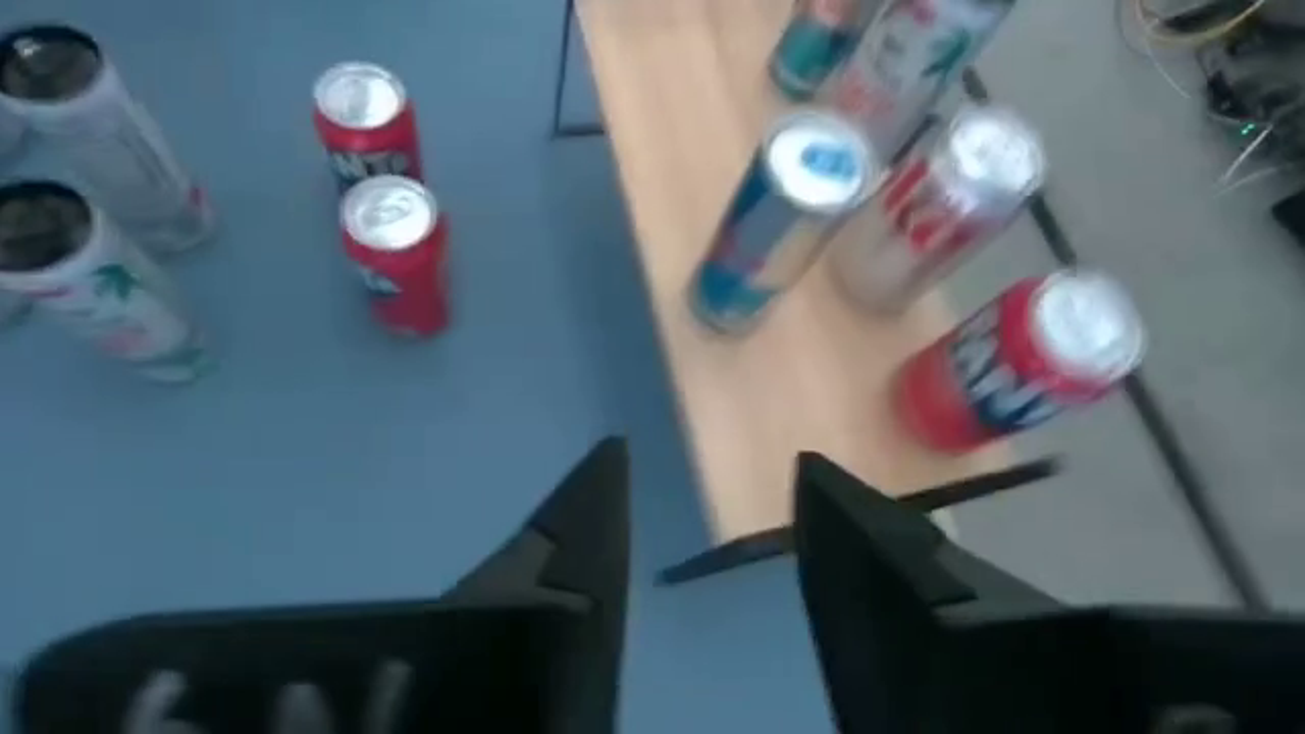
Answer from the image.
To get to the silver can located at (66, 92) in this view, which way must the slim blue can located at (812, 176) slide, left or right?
Left
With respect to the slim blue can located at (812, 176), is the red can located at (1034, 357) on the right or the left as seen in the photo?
Right
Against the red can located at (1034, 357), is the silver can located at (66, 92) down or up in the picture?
Up
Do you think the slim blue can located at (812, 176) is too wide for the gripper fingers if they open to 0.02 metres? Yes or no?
Yes
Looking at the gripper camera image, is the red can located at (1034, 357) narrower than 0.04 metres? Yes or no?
No
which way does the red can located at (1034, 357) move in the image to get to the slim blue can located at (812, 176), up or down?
Up
